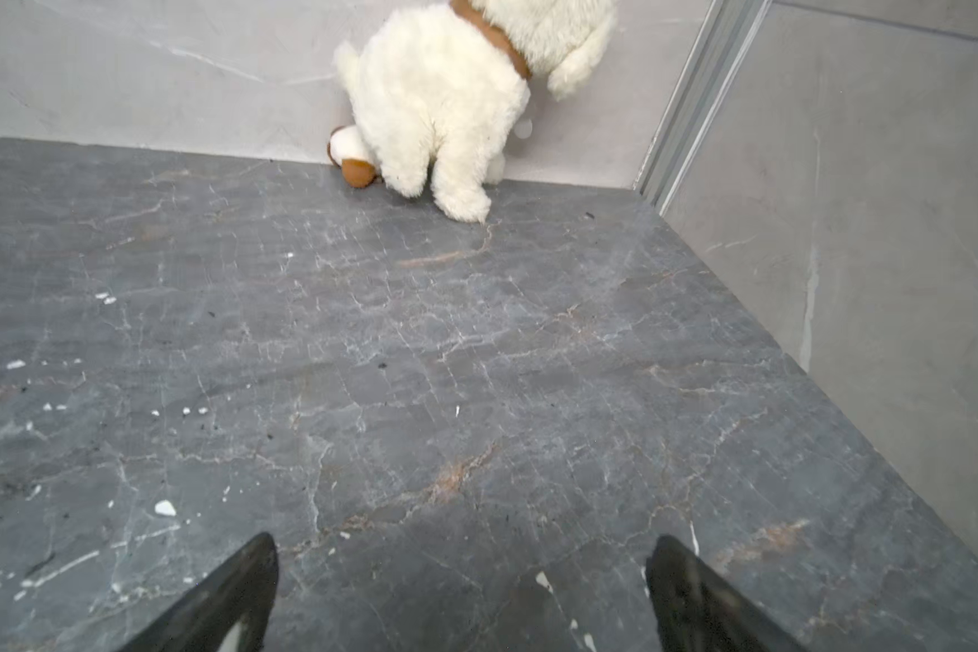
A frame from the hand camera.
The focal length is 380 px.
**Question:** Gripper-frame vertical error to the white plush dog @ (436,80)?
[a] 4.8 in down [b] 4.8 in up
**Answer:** b

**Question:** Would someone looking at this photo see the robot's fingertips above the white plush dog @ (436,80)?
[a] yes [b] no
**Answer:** b

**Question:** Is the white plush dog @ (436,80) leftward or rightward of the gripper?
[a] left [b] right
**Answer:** a

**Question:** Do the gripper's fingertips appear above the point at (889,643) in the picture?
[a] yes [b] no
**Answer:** a

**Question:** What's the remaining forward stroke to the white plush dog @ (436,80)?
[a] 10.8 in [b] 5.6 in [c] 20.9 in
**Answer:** a

